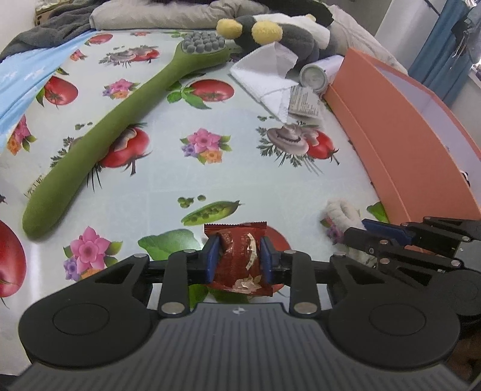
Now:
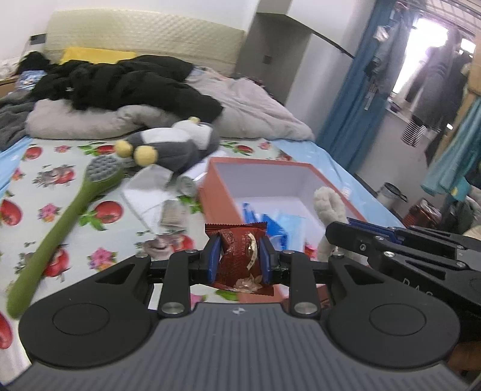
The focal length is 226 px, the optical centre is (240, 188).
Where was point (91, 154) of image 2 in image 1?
[181, 36]
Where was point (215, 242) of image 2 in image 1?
on the gripper
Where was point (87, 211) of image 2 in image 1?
[180, 88]
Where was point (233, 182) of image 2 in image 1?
hidden
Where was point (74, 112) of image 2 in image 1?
[154, 4]
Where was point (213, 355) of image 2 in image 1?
on the gripper
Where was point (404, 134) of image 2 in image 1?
out of view
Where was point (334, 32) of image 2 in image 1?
out of view
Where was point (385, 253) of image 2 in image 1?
on the gripper
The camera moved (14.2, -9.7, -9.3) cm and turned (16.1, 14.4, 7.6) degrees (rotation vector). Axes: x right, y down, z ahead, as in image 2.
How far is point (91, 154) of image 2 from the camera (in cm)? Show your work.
Same point in image 1: (181, 36)
Lens distortion: too large to triangulate
Depth by eye ≈ 54.0 cm
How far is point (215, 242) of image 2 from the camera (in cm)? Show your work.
Same point in image 1: it moves with the camera, so can't triangulate
Depth by eye ≈ 13.0 cm
